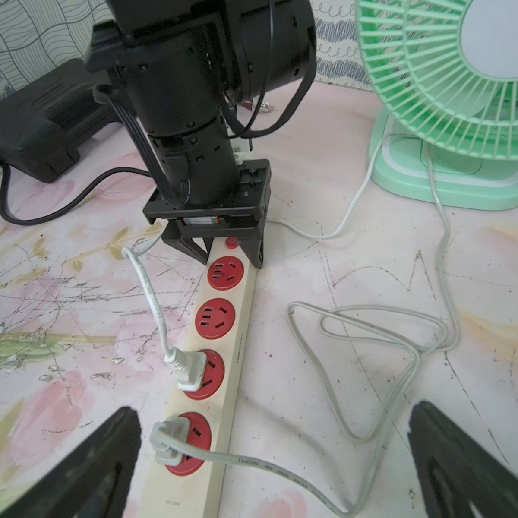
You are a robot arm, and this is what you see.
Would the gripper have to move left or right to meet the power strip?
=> left
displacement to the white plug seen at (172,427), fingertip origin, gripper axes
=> 6.7 cm left; 9.7 cm down; 6.3 cm forward
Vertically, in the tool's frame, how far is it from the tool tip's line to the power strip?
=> 13.3 cm down
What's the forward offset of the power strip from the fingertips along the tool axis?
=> 4.3 cm
